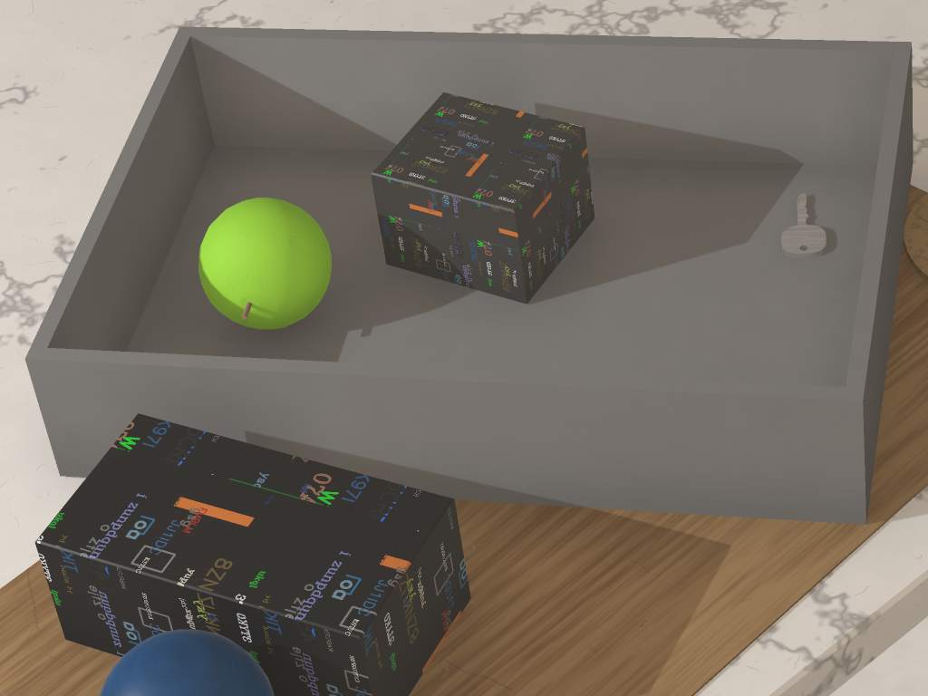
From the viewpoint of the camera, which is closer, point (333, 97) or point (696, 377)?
point (696, 377)

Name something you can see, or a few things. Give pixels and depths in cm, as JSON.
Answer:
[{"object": "key", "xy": [803, 236], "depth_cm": 136.1}]

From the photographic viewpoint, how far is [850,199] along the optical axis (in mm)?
1383

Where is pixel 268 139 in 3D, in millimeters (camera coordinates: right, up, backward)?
(-104, 112, -1469)

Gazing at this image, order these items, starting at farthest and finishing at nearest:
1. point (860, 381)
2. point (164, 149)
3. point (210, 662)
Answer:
point (164, 149) > point (860, 381) > point (210, 662)

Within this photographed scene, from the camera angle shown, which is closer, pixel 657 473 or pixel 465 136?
pixel 657 473

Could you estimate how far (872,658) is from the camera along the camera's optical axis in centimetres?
119.4

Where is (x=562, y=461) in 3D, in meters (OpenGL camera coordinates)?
(0.044, -0.051, -1.229)

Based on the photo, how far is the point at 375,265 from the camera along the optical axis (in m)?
1.388

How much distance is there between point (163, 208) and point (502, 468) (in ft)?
0.881

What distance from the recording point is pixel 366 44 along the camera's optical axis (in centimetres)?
141.3

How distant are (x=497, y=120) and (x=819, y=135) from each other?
0.166 metres

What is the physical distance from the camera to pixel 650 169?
55.89 inches

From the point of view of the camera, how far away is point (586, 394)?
1198 millimetres

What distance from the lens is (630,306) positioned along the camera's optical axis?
4.400 feet

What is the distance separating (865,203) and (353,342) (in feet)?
0.876

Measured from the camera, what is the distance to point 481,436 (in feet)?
4.030

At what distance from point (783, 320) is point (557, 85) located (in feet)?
0.597
